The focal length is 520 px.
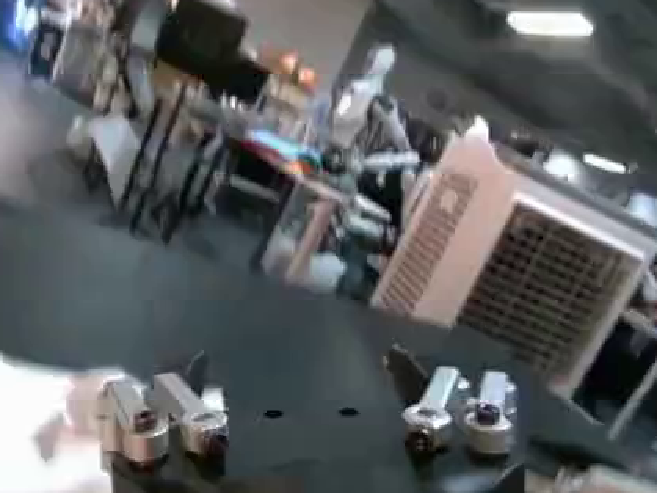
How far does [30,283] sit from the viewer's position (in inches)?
15.92

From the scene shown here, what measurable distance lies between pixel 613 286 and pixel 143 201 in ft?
6.170

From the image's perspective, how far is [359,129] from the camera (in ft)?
10.484

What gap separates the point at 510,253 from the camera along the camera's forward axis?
1460 millimetres

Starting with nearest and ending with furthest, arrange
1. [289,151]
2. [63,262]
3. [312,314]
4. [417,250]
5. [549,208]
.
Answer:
[63,262] < [312,314] < [549,208] < [417,250] < [289,151]

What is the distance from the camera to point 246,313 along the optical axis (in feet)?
1.814

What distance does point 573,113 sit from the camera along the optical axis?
669.2 centimetres

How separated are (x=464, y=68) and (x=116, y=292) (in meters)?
7.065

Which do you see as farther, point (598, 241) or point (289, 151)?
point (289, 151)

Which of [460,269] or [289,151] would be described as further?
[289,151]

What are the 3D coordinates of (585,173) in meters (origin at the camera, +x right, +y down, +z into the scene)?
(3.157, -0.908, 6.741)

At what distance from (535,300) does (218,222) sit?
2749 millimetres

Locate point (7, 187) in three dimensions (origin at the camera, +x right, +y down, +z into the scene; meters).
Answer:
(-1.725, -0.315, 2.602)

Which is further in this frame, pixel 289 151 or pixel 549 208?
pixel 289 151

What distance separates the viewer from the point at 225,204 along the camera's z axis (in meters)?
4.282

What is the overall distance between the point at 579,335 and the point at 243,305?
1326 millimetres

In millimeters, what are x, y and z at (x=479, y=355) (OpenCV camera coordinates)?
(224, 164, 812)

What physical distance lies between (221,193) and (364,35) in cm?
382.0

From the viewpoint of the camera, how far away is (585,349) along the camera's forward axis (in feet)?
5.289

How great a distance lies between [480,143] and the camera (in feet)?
5.156

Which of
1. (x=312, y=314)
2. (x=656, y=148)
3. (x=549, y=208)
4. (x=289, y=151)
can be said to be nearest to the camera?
(x=312, y=314)

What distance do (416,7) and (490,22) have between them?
94.7 cm

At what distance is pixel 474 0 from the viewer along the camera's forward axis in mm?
6762
